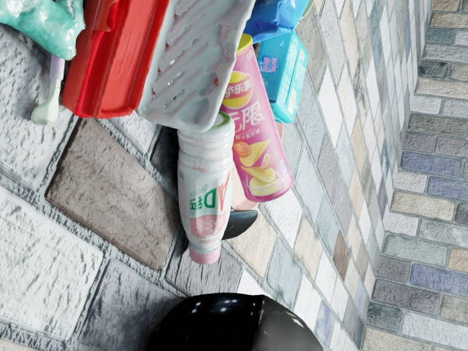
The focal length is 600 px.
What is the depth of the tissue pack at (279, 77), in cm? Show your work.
Opposite edges: (268, 39), (293, 123)
Physical size across the line of sight ~ 12.6 cm
Size in the image = sqrt((293 - 268)**2 + (123 - 39)**2) = 88 px
Depth = focal length * physical size / size in the image = 600 * 12.6 / 88 = 85.9 cm
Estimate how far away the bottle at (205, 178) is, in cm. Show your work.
Opposite edges: (218, 112), (217, 259)
Physical size across the line of sight ~ 18.1 cm
Size in the image = sqrt((218 - 217)**2 + (259 - 112)**2) = 147 px
Depth = focal length * physical size / size in the image = 600 * 18.1 / 147 = 73.9 cm
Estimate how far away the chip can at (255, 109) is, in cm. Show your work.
Opposite edges: (241, 37), (284, 194)
Physical size across the line of sight ~ 20.6 cm
Size in the image = sqrt((284 - 241)**2 + (194 - 37)**2) = 163 px
Depth = focal length * physical size / size in the image = 600 * 20.6 / 163 = 75.8 cm
